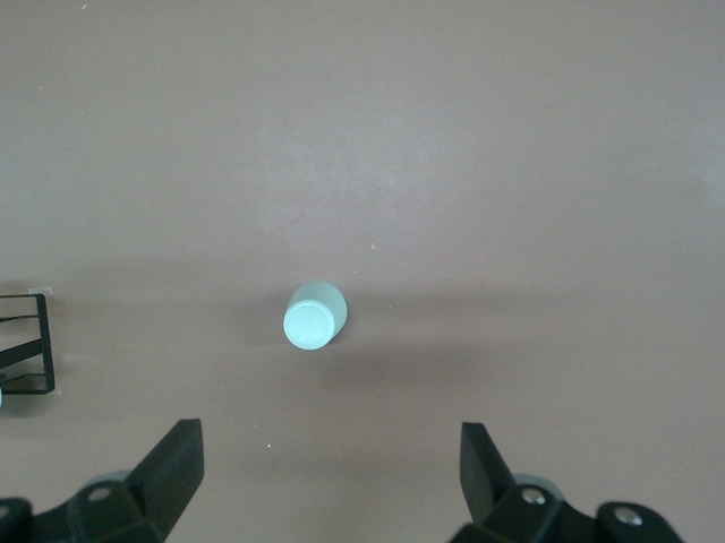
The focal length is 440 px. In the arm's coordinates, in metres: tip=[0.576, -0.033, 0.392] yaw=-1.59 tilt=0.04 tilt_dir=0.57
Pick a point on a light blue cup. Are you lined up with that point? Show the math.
Light blue cup: at (315, 316)
Spot straight below the gripper: (361, 294)
Offset right in the image ≈ -0.047 m
Offset up in the image ≈ -0.012 m
Image right, in the arm's axes = (cos(yaw), sin(yaw)) = (cos(-1.59), sin(-1.59)) = (-0.019, -1.000)
Image up, in the arm's axes = (-sin(yaw), cos(yaw)) = (1.000, -0.019)
Move = offset right · image right + offset up · image up = -0.047 · (-0.019, -1.000) + (-0.012) · (1.000, -0.019) = (-0.011, 0.047) m
New position = tip + move = (0.576, -0.033) + (-0.011, 0.047) = (0.565, 0.014) m
Distance to move = √((-0.011)² + 0.047²) = 0.048 m
Lined up (within 0.02 m)? 0.048 ≥ 0.02, so no
